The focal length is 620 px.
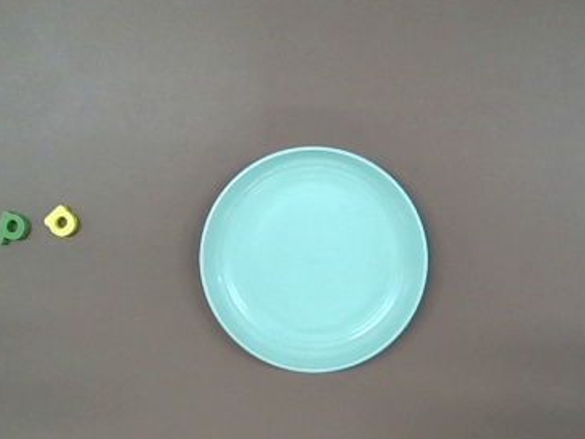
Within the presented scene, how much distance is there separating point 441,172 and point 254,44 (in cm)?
20.1

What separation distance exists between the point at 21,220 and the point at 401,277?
350 mm

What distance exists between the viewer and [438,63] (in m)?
0.547

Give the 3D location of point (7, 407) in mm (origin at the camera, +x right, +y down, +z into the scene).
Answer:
(-275, 182, 596)

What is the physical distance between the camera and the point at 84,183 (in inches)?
22.71

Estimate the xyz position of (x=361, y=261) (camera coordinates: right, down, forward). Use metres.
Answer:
(0.062, 0.039, 0.558)

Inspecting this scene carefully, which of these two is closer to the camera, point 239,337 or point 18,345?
point 239,337

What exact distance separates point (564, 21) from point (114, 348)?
1.644ft

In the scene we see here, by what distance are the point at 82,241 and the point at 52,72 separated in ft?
0.502

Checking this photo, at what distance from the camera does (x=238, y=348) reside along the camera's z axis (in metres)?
0.575

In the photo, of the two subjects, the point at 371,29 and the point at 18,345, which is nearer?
the point at 371,29

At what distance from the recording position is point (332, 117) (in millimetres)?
557

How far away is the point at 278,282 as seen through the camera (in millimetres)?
564

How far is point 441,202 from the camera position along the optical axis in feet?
1.816

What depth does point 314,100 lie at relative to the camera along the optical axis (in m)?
0.557

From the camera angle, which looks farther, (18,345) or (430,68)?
(18,345)

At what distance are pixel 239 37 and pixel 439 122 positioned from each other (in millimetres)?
192

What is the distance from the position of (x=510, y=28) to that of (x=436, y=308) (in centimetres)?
25.5

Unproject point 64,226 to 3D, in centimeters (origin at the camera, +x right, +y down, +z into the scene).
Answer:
(-20.9, 0.7, 58.0)

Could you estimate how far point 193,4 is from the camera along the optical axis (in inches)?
22.05

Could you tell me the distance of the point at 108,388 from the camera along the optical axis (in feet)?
1.926
